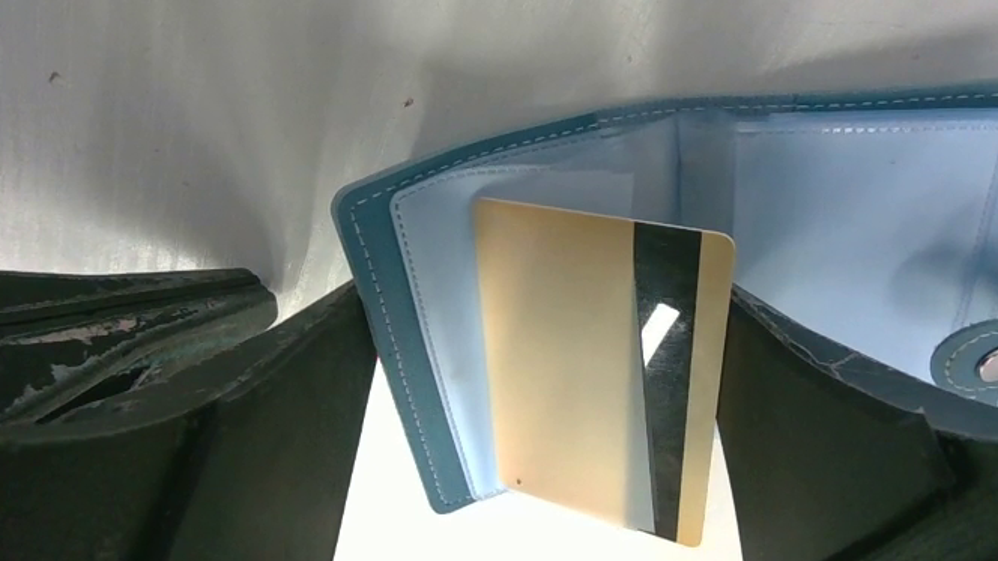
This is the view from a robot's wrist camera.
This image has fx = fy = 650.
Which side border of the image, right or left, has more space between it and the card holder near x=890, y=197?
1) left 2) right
1
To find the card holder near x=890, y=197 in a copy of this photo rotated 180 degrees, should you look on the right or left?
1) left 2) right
1
